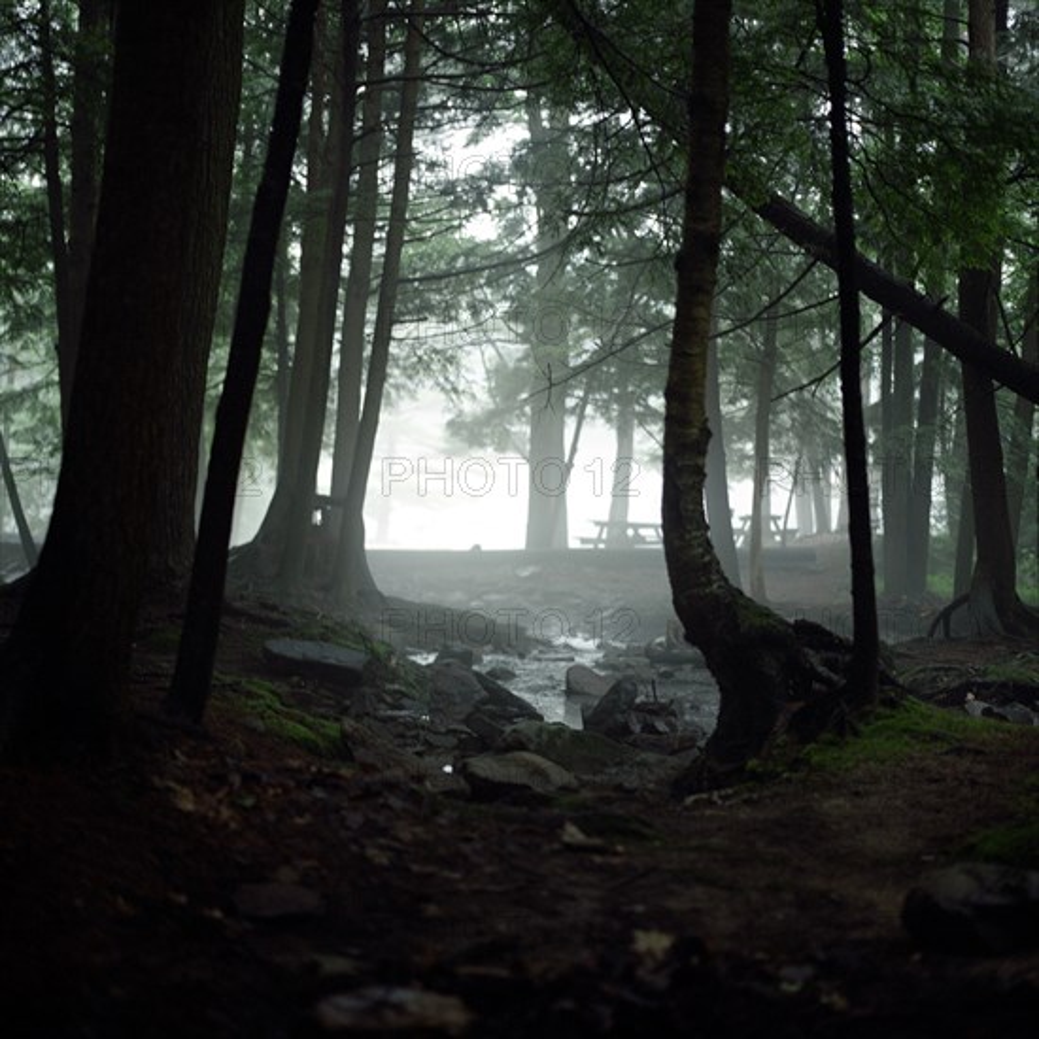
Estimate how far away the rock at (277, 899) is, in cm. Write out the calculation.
Endpoints: (234, 904), (319, 897)
Physical size ≈ 34.0 cm
Apparent size = √((319 − 234)² + (904 − 897)²) = 85 px
Focal length ≈ 1130 px
Depth = focal length × physical size / apparent size = 1130 × 34.0 / 85 = 452.0 cm
